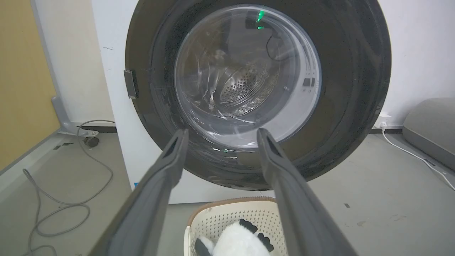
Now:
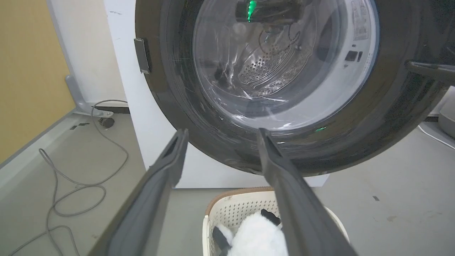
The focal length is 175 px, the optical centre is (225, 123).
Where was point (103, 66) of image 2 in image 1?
[91, 87]
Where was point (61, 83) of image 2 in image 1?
[47, 104]
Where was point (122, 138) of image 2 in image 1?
[107, 157]
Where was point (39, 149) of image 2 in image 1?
[23, 169]
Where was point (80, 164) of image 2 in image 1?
[64, 183]
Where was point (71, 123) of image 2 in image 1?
[55, 143]
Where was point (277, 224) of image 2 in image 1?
[254, 232]
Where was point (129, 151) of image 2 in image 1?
[114, 170]
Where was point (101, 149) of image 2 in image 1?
[86, 168]
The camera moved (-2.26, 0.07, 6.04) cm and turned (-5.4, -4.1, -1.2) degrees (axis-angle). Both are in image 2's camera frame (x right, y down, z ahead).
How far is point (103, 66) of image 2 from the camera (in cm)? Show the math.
Same point in image 1: (91, 87)
Lens distortion: small
With the camera's turn undone = (91, 87) rotated by (5.4, 4.1, 1.2) degrees = (108, 69)
Shift in x = 108 - 103 = 5 px, too small to triangulate
Depth: about 88.1 cm
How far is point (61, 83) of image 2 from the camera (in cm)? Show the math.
Same point in image 1: (47, 104)
Lens distortion: too large to triangulate
Depth: about 81.1 cm
